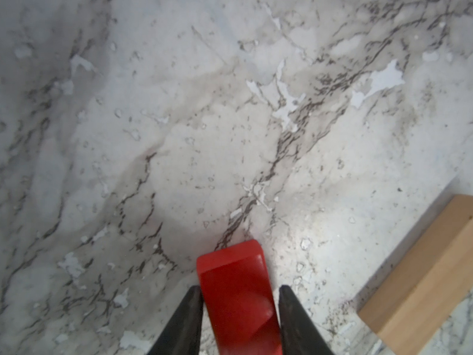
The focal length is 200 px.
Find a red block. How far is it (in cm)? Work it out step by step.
Position in the image: (232, 270)
Edges: (208, 311), (272, 296)
Size in the image = √((272 − 208)² + (311 − 296)²) = 66 px
Physical size ≈ 2.8 cm
Distance = focal length × physical size ÷ size in the image = 200 × 2.8 ÷ 66 = 8.5 cm
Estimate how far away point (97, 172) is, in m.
0.087
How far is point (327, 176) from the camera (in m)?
0.105
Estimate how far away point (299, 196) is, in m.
0.104
